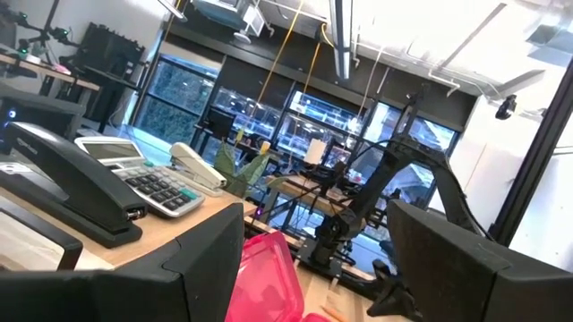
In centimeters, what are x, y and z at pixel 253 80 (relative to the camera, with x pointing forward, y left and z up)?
(396.8, 48.9, 113.5)

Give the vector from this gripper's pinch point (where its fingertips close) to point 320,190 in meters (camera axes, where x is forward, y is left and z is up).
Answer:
(2.014, -0.219, -0.173)

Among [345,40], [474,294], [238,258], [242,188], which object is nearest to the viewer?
[474,294]

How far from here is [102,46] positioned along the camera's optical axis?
298.6 centimetres

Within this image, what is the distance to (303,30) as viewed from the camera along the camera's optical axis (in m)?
4.01

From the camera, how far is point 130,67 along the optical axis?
10.769 ft

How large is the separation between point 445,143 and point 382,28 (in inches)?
72.26

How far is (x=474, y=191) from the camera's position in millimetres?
3880

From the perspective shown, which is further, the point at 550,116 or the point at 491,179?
the point at 491,179

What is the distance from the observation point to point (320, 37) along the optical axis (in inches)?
156.79

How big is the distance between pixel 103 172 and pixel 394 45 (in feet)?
13.79

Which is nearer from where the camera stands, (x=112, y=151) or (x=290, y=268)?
(x=112, y=151)

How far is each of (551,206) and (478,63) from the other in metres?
1.92

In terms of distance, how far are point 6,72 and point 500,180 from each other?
5413 mm

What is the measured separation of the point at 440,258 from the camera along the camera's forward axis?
75 millimetres

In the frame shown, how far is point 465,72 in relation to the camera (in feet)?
12.53

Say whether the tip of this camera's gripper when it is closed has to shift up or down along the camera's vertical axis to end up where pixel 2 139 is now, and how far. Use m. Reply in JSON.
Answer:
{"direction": "up", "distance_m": 0.041}

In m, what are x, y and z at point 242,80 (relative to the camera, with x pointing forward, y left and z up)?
(3.970, 0.649, 1.148)

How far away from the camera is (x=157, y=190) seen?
0.36m

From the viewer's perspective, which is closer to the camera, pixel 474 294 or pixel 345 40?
pixel 474 294

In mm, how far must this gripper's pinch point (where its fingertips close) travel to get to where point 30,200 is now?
269

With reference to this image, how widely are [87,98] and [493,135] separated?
4.81m

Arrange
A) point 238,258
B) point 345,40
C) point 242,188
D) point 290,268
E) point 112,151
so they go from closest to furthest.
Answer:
point 238,258
point 112,151
point 290,268
point 242,188
point 345,40

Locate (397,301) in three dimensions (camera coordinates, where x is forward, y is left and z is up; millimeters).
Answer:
(557, -210, -268)

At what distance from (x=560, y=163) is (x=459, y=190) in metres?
4.11

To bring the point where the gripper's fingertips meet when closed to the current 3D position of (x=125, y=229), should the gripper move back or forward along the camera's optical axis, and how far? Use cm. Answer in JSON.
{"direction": "forward", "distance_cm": 14.6}

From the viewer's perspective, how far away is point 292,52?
399.2 centimetres
